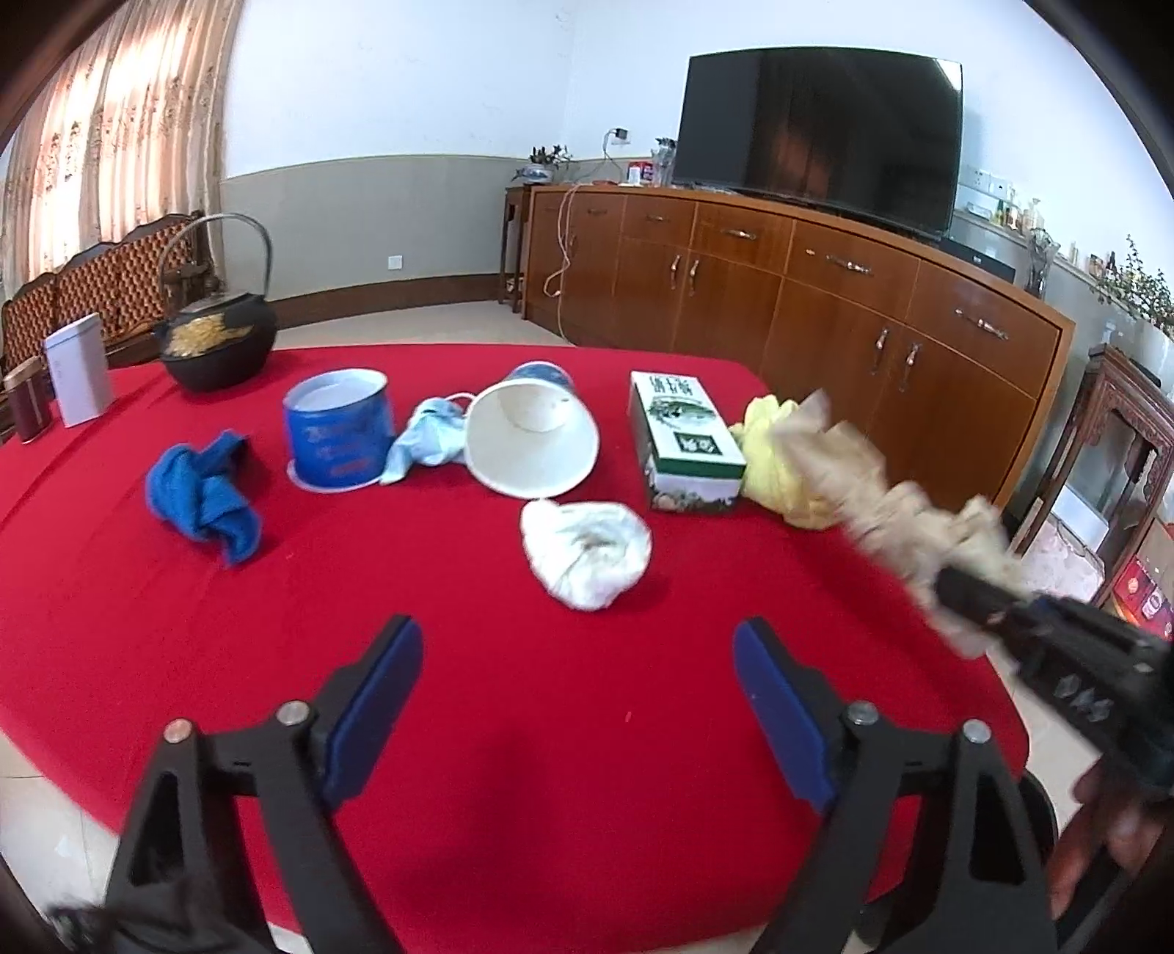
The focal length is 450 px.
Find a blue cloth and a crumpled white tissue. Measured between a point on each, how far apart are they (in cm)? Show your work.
Blue cloth: pixel (205, 498), depth ≈ 18.3 cm
Crumpled white tissue: pixel (587, 549), depth ≈ 19.2 cm
Gap in the image plane ≈ 20.7 cm
Depth gap = 19.2 − 18.3 = 0.9 cm
Total distance = √(gap in the image plane² + depth gap²) = √(20.7² + 0.9²) = 20.7 cm
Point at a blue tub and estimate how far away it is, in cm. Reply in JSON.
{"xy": [337, 428], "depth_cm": 23.3}
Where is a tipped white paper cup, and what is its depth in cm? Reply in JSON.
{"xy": [531, 440], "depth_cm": 24.4}
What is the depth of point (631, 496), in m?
0.269
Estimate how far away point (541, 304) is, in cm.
211.7
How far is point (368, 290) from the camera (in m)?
2.222
